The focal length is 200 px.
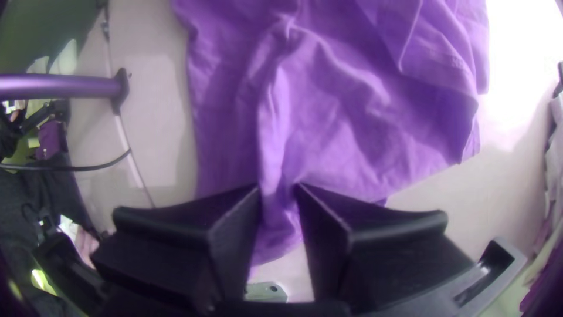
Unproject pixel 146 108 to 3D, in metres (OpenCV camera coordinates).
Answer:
(-0.155, -0.030, 0.191)

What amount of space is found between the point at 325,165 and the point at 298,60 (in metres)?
0.069

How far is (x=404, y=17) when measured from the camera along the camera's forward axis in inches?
3.96

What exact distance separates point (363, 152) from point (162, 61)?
21.1 centimetres

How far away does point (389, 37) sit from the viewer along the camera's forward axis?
113mm

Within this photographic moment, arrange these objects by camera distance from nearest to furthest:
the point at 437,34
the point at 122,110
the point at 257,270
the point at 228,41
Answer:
the point at 437,34 < the point at 228,41 < the point at 257,270 < the point at 122,110

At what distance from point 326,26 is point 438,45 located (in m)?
0.085

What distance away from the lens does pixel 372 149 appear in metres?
0.124

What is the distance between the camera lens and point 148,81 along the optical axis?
0.187 meters

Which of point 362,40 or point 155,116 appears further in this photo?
point 155,116

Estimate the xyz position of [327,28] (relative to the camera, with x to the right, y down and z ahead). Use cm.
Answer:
(3.3, -7.6, 12.8)

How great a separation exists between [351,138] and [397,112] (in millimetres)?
37

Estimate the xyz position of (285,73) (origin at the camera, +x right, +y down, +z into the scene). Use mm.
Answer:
(2, -38, 122)

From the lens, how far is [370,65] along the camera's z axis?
12.2 centimetres

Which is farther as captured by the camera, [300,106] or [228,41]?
[228,41]

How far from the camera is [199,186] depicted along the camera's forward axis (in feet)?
0.561

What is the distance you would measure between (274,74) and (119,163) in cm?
26.4

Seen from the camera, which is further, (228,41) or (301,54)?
(228,41)

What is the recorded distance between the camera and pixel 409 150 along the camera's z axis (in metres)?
0.118

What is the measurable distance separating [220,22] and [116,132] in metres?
0.218

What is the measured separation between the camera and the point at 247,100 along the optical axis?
0.450ft

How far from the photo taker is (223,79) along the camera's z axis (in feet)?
0.501

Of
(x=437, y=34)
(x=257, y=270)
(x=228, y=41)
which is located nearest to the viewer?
(x=437, y=34)
